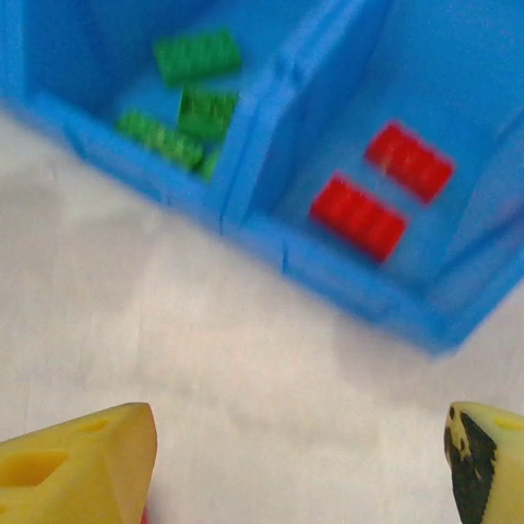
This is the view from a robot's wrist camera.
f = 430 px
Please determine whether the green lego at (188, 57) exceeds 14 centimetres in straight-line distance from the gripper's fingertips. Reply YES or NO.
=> YES
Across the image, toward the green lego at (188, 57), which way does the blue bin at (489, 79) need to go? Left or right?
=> left
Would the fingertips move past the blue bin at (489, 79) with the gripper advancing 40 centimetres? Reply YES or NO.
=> YES
